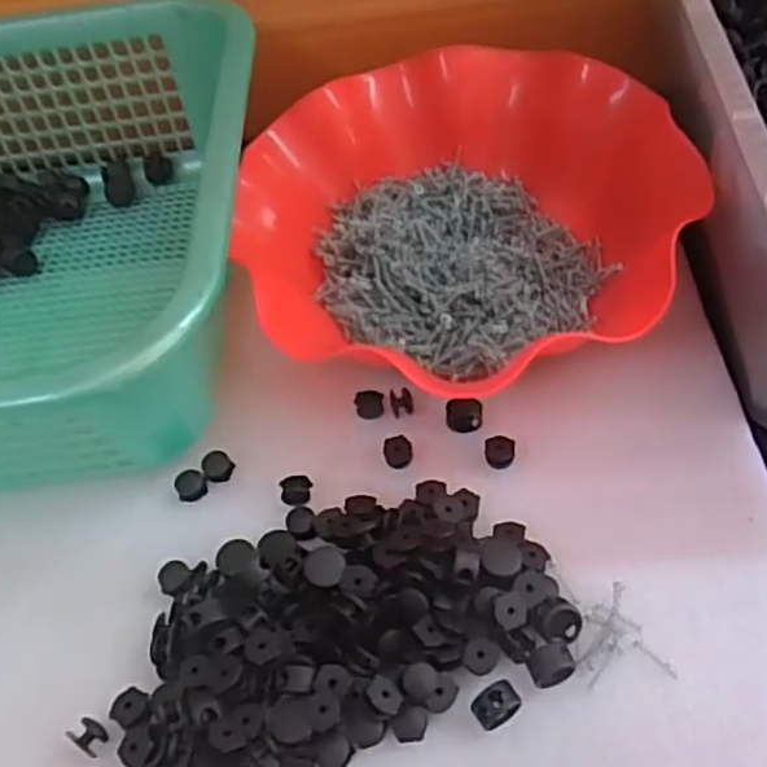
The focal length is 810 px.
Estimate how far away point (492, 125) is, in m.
0.378
